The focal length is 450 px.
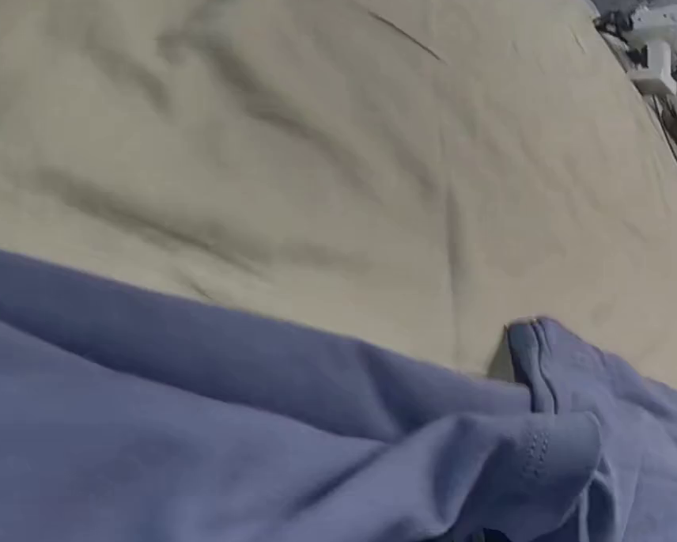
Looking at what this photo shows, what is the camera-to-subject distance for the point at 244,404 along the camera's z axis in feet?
0.34

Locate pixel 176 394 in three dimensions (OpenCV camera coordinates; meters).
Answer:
(-0.038, 0.026, 0.096)

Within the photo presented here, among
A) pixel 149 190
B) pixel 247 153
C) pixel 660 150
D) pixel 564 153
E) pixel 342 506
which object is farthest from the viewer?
pixel 660 150

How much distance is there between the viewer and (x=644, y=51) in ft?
2.25

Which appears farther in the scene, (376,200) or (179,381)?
(376,200)

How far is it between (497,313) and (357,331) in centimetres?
6.6

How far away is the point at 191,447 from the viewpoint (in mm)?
91

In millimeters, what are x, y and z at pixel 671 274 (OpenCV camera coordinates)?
(288, -6, 318)

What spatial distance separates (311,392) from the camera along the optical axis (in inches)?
4.33

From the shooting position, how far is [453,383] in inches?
4.82

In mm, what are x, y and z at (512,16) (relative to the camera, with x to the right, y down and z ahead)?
(147, -252, 370)

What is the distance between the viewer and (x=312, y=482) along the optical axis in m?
0.10

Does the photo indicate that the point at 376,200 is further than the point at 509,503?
Yes

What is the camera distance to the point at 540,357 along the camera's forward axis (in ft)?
0.50

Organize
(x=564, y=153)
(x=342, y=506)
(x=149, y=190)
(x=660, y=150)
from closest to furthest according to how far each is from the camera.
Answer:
1. (x=342, y=506)
2. (x=149, y=190)
3. (x=564, y=153)
4. (x=660, y=150)

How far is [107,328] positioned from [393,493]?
75mm

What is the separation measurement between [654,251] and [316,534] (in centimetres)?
35.9

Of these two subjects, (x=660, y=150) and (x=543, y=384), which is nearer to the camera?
(x=543, y=384)

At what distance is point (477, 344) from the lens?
15.1 centimetres

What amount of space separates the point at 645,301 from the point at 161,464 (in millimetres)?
302

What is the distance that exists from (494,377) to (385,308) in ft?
0.16

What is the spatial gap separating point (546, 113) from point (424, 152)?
0.552 feet

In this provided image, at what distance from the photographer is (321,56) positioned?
0.581ft
